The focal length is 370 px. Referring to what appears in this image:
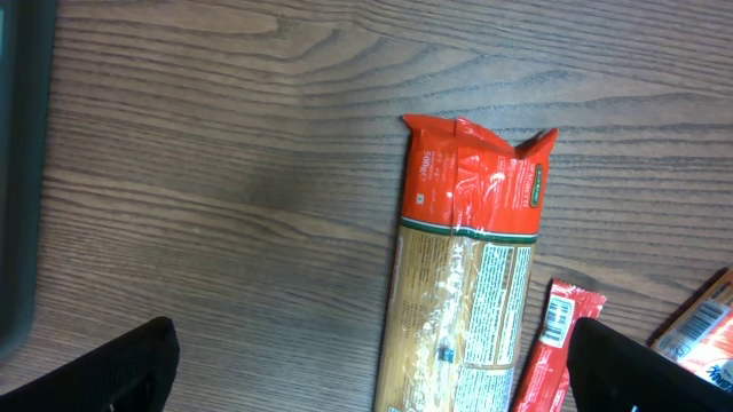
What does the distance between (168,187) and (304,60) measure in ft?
0.405

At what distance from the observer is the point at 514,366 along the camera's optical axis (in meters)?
0.232

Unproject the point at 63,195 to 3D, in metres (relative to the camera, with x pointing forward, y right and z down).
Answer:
(0.251, -0.209, -0.008)

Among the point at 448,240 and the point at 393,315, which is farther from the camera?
the point at 393,315

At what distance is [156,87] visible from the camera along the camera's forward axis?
24.1 cm

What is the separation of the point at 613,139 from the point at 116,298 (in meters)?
0.354

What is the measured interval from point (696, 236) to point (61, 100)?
43.1 centimetres

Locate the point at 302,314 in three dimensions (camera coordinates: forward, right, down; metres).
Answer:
(0.257, -0.046, 0.074)

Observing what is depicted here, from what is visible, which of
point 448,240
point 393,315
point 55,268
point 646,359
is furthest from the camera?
point 55,268

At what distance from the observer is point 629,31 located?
23.0 cm

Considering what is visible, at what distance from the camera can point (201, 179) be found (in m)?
0.247

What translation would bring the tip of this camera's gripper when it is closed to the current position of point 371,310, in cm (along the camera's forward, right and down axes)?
(16.0, 0.3, 3.7)

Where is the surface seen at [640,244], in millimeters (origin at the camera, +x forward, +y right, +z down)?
(245, 181, 25)

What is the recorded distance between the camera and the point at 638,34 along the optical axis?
230 mm

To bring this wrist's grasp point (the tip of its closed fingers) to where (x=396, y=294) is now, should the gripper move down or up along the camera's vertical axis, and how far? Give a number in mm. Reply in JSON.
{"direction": "down", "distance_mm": 21}

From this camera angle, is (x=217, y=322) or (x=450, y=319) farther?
(x=217, y=322)

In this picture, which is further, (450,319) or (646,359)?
(450,319)

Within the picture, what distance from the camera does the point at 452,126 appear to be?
229 millimetres

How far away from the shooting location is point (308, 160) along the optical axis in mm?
244

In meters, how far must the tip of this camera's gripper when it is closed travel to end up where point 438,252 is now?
0.126

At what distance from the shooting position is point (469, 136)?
0.224m

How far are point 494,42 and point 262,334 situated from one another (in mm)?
248

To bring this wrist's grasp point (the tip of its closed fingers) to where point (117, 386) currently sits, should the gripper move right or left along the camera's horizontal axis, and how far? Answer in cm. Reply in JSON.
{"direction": "left", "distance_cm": 5.1}

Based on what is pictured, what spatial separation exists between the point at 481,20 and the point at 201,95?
0.186 m

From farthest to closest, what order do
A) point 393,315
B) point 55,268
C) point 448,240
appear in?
point 55,268, point 393,315, point 448,240

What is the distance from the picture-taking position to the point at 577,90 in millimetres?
235

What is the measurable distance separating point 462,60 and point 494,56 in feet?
0.067
